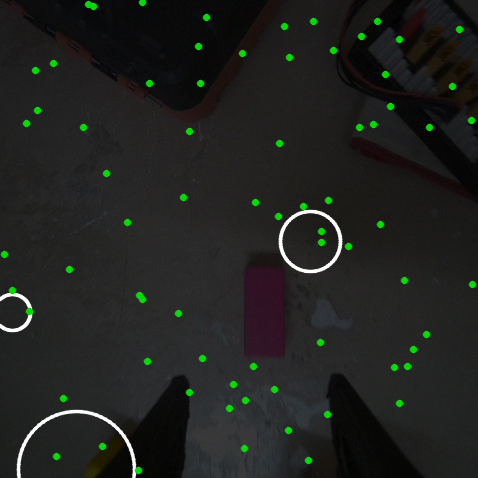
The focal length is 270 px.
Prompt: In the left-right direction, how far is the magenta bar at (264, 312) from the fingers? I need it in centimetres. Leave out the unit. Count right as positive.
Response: 0.7

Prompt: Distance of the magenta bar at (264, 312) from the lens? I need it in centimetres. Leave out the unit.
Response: 19.1

